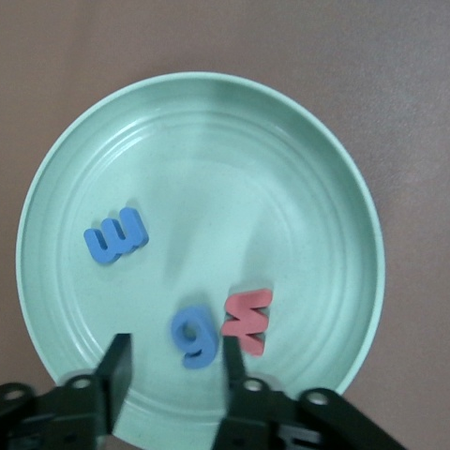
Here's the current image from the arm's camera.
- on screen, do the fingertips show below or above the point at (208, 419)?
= above
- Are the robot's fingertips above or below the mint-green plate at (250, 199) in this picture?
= below
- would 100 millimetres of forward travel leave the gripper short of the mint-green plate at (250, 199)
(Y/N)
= N
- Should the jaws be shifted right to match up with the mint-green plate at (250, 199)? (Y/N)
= Y
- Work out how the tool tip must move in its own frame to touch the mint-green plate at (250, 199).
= right: 39 millimetres, up: 75 millimetres and forward: 45 millimetres
